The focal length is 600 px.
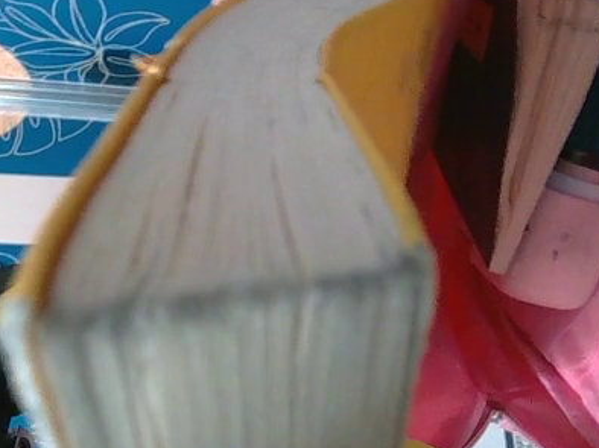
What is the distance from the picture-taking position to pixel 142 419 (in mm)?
49

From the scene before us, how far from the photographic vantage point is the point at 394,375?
54 millimetres

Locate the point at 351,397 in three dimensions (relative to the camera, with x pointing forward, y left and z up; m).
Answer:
(0.053, -0.005, -0.015)

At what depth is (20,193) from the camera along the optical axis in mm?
843

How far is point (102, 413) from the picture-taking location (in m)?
0.048

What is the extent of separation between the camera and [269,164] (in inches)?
2.38

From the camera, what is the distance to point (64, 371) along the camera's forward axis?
0.047m

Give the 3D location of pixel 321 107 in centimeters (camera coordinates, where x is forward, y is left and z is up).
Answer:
(6.8, -0.2, 1.3)

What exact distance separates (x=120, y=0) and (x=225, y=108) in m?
0.756

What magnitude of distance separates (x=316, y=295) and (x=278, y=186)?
1.3cm

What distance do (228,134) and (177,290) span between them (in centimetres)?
2.1

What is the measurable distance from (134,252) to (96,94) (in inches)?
36.47

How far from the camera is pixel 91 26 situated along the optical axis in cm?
77.5

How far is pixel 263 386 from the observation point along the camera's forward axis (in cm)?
5.1

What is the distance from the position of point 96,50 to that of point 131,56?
50 millimetres

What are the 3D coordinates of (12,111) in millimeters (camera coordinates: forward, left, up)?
(875, 436, 171)

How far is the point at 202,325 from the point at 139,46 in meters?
0.848

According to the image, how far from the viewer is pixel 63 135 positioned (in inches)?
35.03
